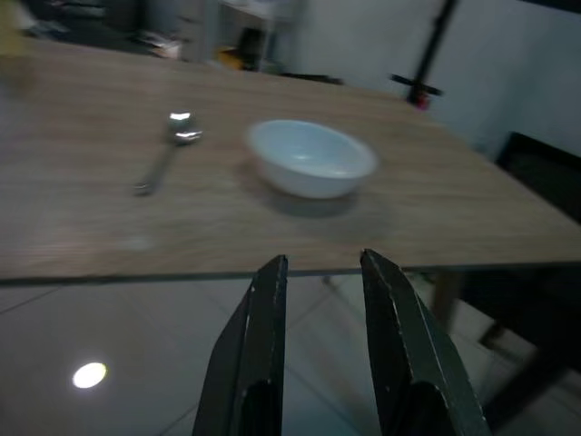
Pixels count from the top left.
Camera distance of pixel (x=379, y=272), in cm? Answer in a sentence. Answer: The distance from the camera to pixel (x=379, y=272) is 9.2cm.
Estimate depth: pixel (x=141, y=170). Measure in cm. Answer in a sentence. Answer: Relative to the camera, pixel (x=141, y=170) sits at a depth of 39.0cm.
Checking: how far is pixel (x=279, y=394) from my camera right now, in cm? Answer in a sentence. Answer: In this image, the depth of pixel (x=279, y=394) is roughly 7.3cm.
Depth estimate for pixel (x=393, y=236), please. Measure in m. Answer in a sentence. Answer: From where the picture was taken, pixel (x=393, y=236) is about 0.391m away.
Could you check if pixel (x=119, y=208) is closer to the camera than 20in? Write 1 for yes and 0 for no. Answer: 1
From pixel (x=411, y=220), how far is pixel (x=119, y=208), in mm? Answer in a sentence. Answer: The vector from pixel (x=411, y=220) to pixel (x=119, y=208) has a length of 304mm.
